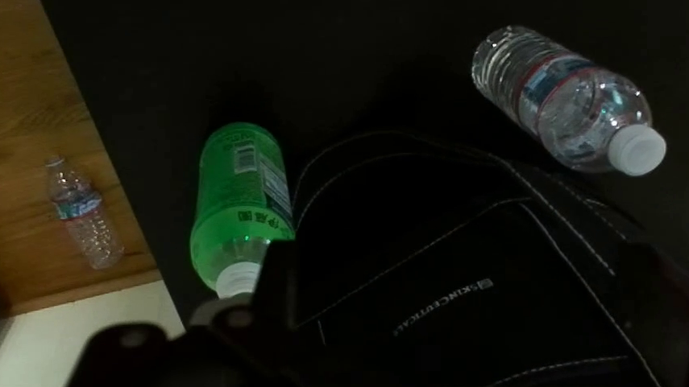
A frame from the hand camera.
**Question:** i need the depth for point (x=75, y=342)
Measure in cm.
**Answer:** 91.7 centimeters

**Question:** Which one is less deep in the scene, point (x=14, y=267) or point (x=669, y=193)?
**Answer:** point (x=669, y=193)

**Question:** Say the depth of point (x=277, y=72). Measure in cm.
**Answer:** 48.2 centimeters

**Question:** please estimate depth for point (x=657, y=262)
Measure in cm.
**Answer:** 14.2 centimeters

